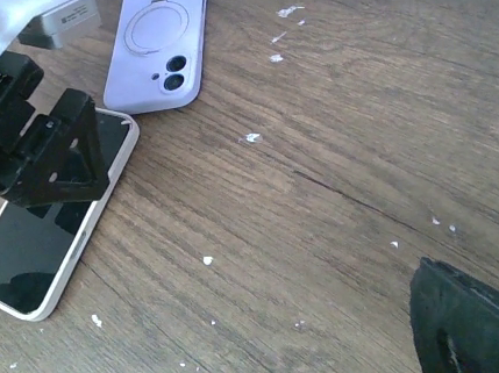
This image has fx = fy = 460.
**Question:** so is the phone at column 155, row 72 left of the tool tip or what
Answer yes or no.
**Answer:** yes

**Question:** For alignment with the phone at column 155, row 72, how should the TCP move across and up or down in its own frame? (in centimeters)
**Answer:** left by 3.2 cm, then down by 4.0 cm

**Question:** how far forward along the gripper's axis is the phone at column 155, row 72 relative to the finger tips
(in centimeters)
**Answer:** 25.9 cm

